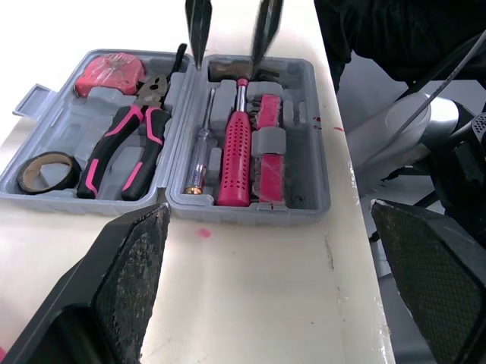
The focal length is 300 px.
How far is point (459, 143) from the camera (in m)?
0.364
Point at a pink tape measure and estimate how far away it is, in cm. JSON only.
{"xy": [109, 73], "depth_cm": 29.4}
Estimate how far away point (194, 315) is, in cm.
18.1
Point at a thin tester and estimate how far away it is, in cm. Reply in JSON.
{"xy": [200, 156], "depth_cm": 24.0}
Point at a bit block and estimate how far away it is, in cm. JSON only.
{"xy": [266, 144], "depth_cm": 24.5}
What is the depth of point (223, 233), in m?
0.211
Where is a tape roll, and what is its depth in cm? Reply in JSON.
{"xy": [48, 170], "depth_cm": 21.9}
